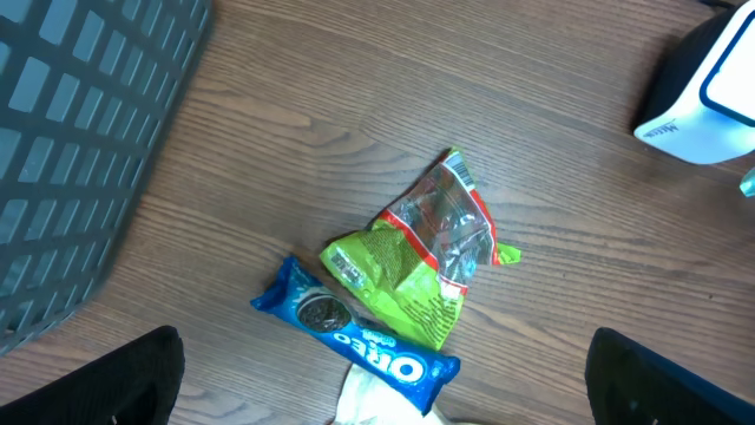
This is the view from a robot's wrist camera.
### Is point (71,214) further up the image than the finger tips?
yes

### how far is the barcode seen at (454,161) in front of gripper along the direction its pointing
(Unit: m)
roughly 0.27m

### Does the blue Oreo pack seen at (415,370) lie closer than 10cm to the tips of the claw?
no

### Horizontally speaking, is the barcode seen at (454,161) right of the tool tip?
yes

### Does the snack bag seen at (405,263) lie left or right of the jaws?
right

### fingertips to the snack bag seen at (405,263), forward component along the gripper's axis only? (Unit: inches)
roughly 9in

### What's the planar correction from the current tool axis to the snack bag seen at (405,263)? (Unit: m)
right: 0.02m, then down: 0.12m

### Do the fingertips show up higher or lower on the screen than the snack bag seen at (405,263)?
lower

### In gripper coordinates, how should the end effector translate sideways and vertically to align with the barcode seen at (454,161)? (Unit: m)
right: 0.07m, then down: 0.04m

